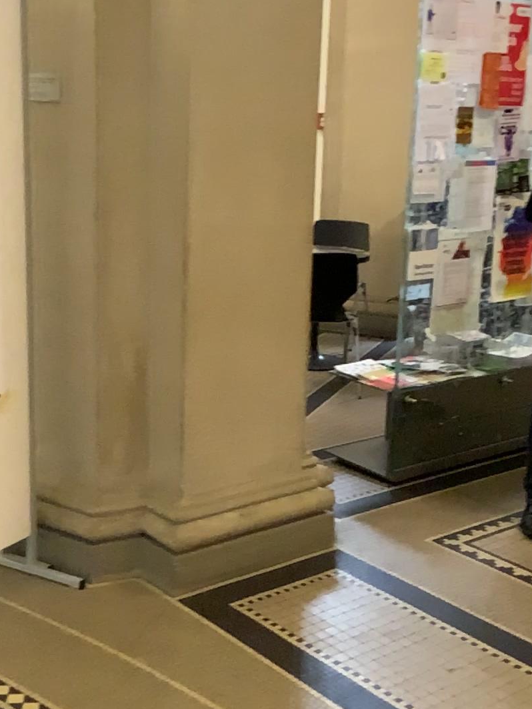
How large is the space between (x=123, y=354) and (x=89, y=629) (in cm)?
89

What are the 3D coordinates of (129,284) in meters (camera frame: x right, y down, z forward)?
(-0.45, -0.23, 3.45)

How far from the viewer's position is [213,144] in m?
3.33

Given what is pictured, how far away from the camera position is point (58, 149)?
3.40 metres

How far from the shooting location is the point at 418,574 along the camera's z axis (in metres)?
3.66

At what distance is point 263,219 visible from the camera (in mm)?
3498

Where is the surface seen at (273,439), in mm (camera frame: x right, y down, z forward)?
(27, 298, 3730)

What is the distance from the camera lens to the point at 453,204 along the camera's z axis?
4.47 m

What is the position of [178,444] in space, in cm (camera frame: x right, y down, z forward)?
(-29, 30, 349)

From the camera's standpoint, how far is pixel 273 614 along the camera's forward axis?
131 inches

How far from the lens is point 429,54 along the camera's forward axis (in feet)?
13.9

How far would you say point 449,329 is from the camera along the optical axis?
15.1ft

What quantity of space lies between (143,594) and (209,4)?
73.0 inches

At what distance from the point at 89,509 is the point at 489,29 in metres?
2.53

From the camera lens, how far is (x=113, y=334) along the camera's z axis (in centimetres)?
348

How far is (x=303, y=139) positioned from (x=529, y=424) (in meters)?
1.84

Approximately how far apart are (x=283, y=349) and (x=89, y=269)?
725mm
